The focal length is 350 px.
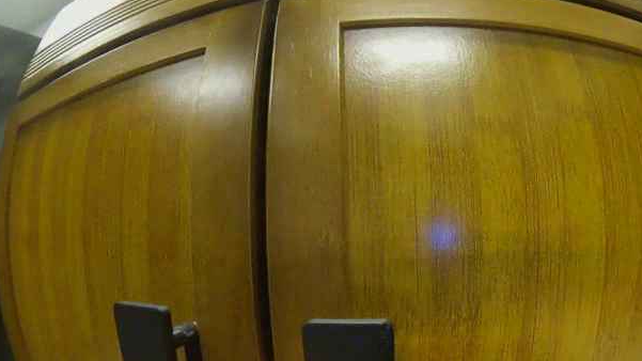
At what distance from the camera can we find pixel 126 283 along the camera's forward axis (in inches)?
6.32

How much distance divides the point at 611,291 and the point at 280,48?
201 millimetres

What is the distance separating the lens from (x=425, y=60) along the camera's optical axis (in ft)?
0.466

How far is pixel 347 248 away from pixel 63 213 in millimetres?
191

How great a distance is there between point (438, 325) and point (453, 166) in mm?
75

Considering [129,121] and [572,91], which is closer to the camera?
[572,91]

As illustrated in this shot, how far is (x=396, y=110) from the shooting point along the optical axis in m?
0.141

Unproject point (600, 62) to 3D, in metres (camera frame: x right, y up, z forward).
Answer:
(0.136, 0.080, 0.121)

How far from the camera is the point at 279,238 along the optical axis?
0.466 ft

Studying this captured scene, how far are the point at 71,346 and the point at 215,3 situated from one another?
27.5 cm

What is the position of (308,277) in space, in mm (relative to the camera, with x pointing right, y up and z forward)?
(-6, -45, 136)

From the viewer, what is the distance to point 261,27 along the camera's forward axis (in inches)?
6.52

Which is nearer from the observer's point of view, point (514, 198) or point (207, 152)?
point (514, 198)

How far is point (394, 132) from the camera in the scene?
0.458 ft

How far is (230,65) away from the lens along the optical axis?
0.535ft

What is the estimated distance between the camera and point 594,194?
11.4 centimetres

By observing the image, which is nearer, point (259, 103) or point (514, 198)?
point (514, 198)

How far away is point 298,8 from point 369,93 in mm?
73

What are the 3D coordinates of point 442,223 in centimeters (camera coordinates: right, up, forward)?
(4.8, -1.8, 12.8)

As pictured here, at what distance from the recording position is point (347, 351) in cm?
9.8

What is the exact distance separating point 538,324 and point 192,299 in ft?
0.526
